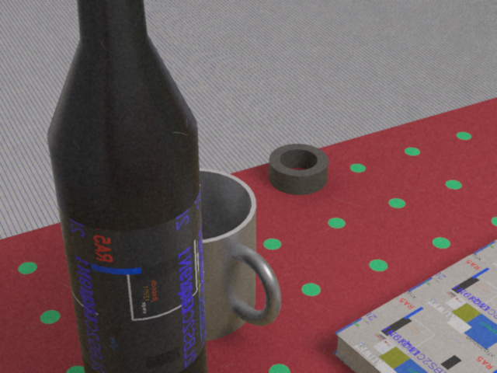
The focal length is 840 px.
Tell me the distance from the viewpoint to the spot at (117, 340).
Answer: The spot at (117, 340) sits 46.4cm from the camera.
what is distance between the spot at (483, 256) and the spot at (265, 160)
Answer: Measured point to point, the spot at (483, 256) and the spot at (265, 160) are 170.7cm apart.
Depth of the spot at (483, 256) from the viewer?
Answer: The picture puts the spot at (483, 256) at a depth of 60.7cm.
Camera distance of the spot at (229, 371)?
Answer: The depth of the spot at (229, 371) is 54.2cm.
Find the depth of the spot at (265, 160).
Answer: The z-distance from the camera to the spot at (265, 160) is 230.5cm.
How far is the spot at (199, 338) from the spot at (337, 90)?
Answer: Measured point to point, the spot at (199, 338) and the spot at (337, 90) are 219.3cm apart.
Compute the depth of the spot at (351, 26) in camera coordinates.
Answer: Along the camera's viewing axis, the spot at (351, 26) is 301.8cm out.
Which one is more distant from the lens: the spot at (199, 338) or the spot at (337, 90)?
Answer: Between the spot at (199, 338) and the spot at (337, 90), the one lying at greater depth is the spot at (337, 90).
